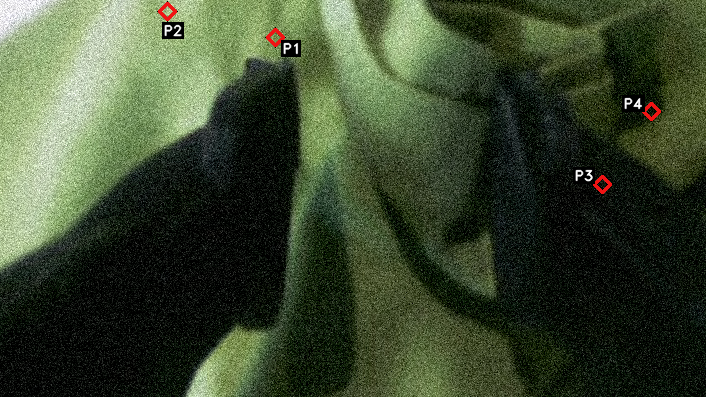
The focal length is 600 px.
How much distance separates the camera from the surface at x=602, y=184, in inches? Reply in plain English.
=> Measured from the camera, the surface at x=602, y=184 is 3.0 inches away.
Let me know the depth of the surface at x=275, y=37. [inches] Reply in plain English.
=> The camera is separated from the surface at x=275, y=37 by 4.9 inches.
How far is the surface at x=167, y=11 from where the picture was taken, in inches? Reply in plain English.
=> The scene depth at the surface at x=167, y=11 is 5.0 inches.
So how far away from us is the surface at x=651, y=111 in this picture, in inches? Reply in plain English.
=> The range from the camera to the surface at x=651, y=111 is 4.6 inches.
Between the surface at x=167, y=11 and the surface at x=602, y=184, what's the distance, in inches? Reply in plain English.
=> The surface at x=167, y=11 and the surface at x=602, y=184 are 3.8 inches apart.
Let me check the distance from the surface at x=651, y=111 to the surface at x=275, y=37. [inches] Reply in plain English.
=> Taking depth into account, the surface at x=651, y=111 and the surface at x=275, y=37 are 3.1 inches apart.
